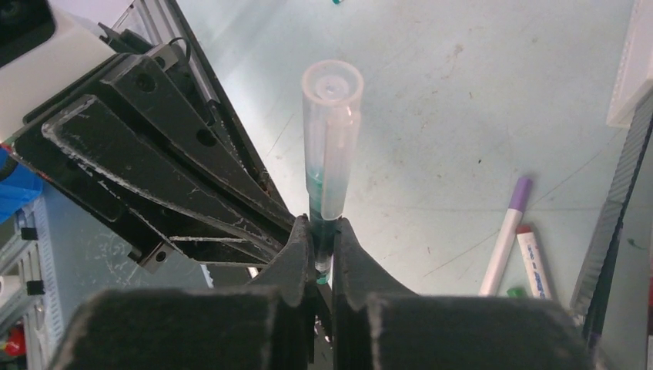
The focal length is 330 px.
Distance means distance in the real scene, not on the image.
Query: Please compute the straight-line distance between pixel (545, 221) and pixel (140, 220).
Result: Approximately 314mm.
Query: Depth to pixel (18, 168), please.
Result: Approximately 661mm.
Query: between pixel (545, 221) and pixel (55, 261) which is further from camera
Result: Pixel (55, 261).
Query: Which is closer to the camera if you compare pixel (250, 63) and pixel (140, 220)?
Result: Pixel (140, 220).
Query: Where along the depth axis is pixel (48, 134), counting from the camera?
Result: Approximately 119mm.
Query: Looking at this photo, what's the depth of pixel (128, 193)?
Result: Approximately 149mm.
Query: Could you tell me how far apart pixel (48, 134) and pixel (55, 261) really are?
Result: Approximately 682mm.
